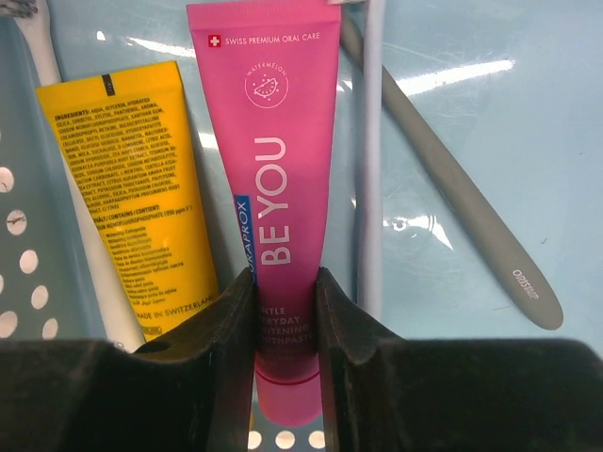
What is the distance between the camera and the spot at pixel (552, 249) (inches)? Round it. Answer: 6
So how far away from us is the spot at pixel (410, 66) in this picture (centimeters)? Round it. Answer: 12
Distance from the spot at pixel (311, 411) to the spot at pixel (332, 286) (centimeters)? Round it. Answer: 5
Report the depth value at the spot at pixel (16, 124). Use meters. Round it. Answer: 0.12
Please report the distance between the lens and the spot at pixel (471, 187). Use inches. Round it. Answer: 5
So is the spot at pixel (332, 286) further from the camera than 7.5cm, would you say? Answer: Yes.
